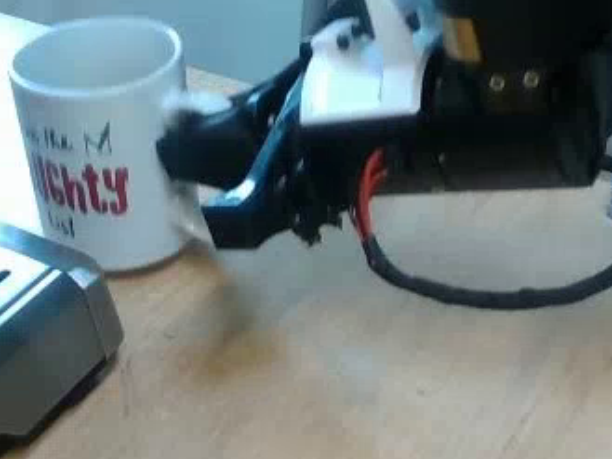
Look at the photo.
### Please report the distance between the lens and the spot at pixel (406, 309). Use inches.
21.1 inches

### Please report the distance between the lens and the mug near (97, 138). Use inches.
19.6 inches

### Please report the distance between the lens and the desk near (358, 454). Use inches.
17.9 inches

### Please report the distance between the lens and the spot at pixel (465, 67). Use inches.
15.0 inches

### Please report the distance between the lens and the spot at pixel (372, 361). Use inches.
19.9 inches

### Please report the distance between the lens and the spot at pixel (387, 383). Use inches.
19.4 inches

